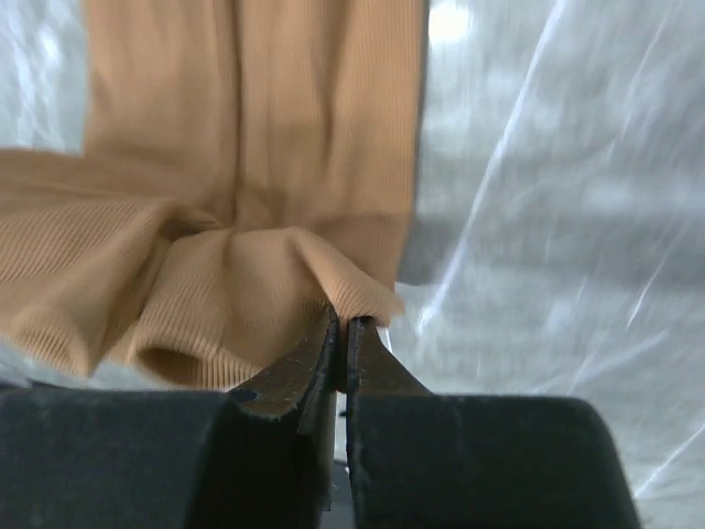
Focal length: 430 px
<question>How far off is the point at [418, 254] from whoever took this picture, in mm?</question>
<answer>207 mm</answer>
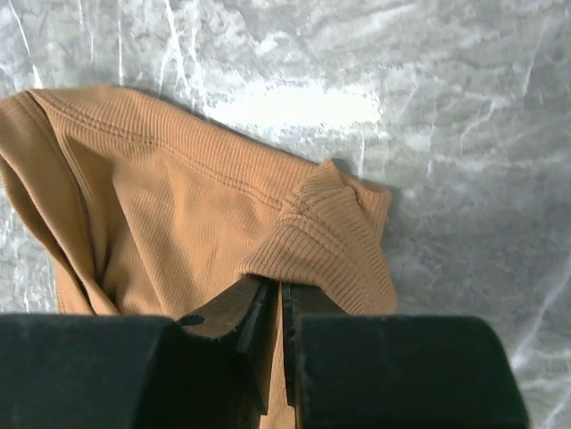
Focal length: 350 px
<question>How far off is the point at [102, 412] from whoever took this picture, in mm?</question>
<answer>29 mm</answer>
